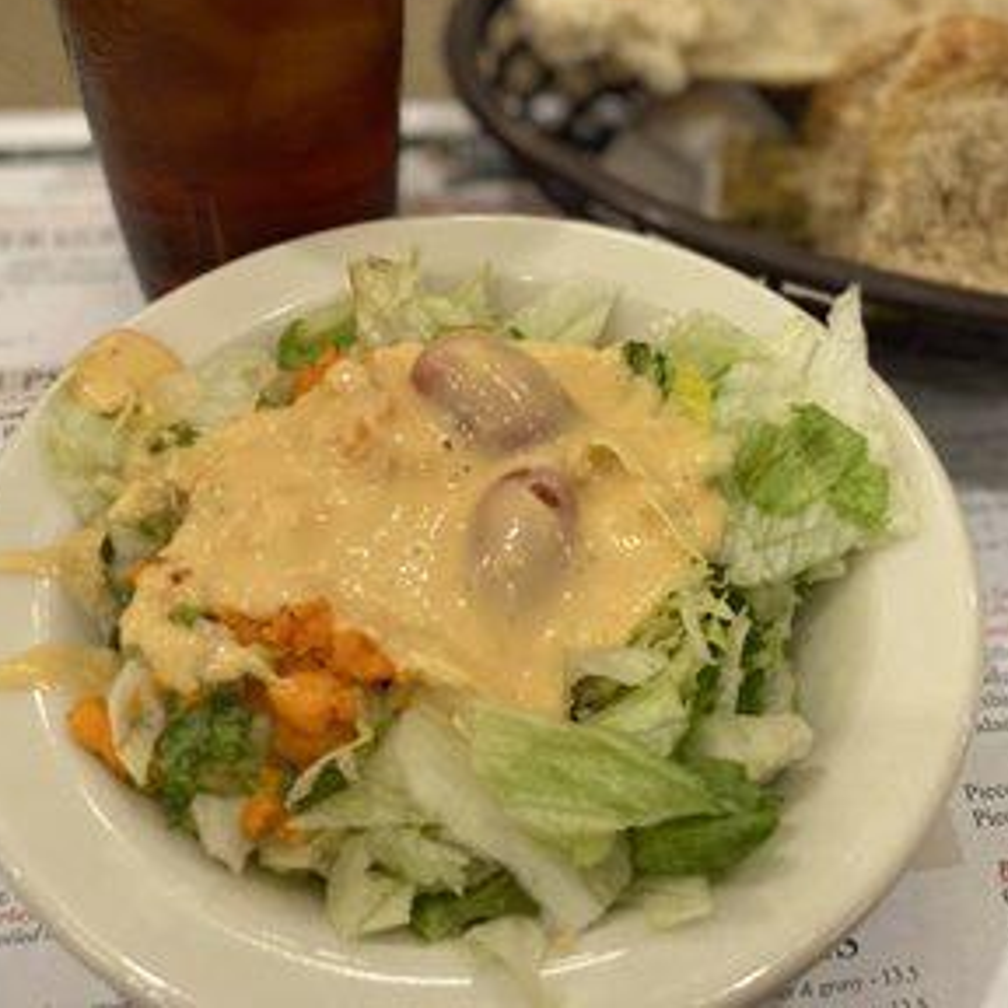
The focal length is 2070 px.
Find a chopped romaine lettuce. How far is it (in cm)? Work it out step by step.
Position in the image: (579, 778)
Endpoints: (470, 750), (719, 810)
Size in the image = sqrt((719 - 470)^2 + (810 - 750)^2) = 256 px
Actual size: about 4.0 cm
Distance = focal length * actual size / size in the image = 2070 * 4.0 / 256 = 32.3 cm
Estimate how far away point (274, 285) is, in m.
0.390
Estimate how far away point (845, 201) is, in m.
0.445
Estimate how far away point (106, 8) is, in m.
0.386
